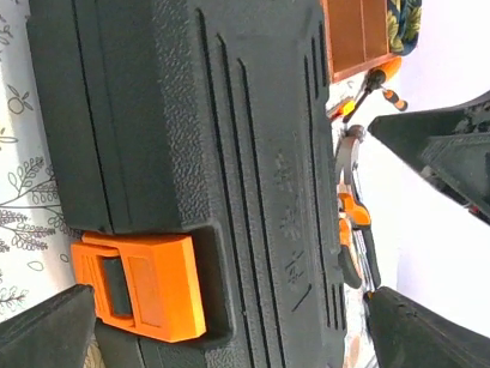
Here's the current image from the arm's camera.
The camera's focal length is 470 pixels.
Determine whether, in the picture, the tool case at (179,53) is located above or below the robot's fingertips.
above
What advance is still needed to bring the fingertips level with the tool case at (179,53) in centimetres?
4.6 centimetres
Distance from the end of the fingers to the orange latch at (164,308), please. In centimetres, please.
2.4 centimetres
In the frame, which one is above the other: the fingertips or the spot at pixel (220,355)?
the fingertips
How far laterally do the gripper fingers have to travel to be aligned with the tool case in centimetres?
1.4 centimetres left
